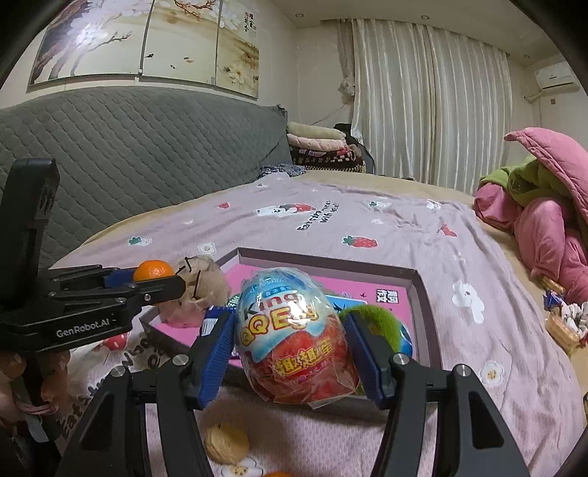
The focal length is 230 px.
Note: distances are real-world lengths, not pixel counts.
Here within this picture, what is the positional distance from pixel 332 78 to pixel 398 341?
302.6 centimetres

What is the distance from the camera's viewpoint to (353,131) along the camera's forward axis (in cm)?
226.3

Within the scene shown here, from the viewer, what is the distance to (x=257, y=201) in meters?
0.717

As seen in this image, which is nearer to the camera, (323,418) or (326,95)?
(323,418)

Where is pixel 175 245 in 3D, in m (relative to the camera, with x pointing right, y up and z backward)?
(-0.250, 0.024, -0.439)

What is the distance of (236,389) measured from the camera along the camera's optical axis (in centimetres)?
17.0

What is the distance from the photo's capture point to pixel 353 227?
53.5cm

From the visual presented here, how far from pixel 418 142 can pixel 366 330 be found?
2771mm

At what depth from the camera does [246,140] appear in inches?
48.83

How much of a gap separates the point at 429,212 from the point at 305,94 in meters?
2.541

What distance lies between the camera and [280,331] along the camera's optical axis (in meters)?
0.086

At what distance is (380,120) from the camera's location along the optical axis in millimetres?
2130

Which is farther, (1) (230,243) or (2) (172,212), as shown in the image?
(2) (172,212)

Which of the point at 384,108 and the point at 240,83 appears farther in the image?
the point at 384,108

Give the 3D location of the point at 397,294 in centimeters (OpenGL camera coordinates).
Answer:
(14.8, -5.3, -29.1)

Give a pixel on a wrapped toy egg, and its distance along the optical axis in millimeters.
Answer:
(294,334), 86 millimeters

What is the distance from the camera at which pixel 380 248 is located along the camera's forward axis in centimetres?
44.4

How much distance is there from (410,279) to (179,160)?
95.3 cm
